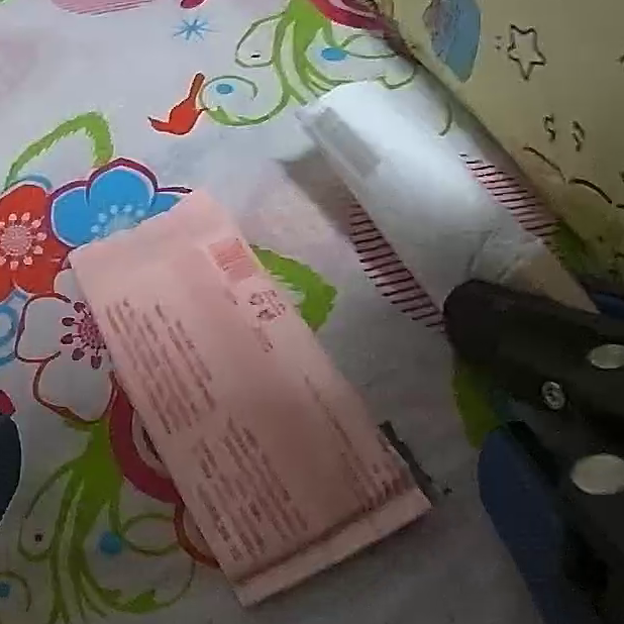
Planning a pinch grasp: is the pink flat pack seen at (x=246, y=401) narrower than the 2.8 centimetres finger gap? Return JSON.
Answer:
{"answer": false}
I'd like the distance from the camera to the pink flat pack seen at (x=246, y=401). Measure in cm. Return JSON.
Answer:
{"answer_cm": 12.4}
